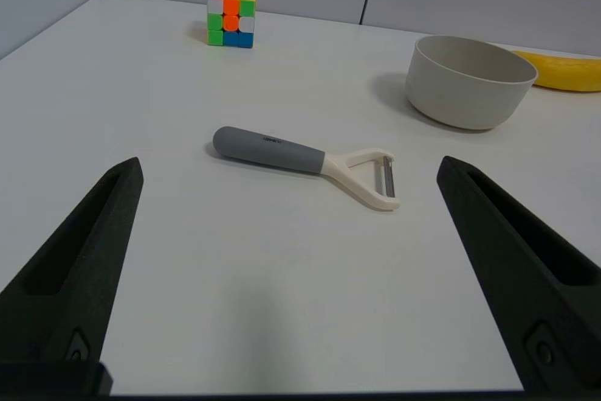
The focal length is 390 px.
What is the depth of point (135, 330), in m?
0.195
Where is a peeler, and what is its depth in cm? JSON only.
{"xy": [248, 146], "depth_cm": 29.5}
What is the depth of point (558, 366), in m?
0.072
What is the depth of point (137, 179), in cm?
11.5
